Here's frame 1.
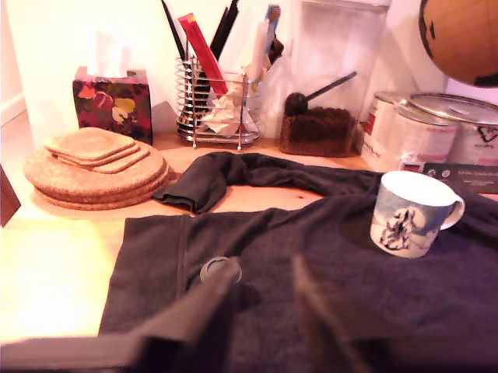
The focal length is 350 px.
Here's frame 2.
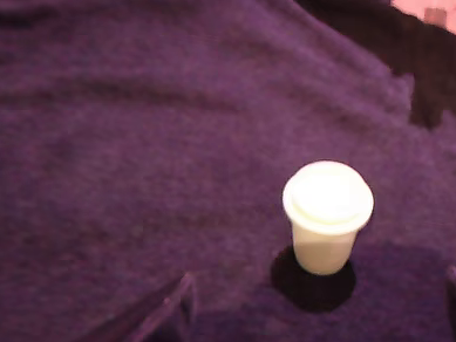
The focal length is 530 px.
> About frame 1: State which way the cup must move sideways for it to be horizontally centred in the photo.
left
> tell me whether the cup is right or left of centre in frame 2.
right
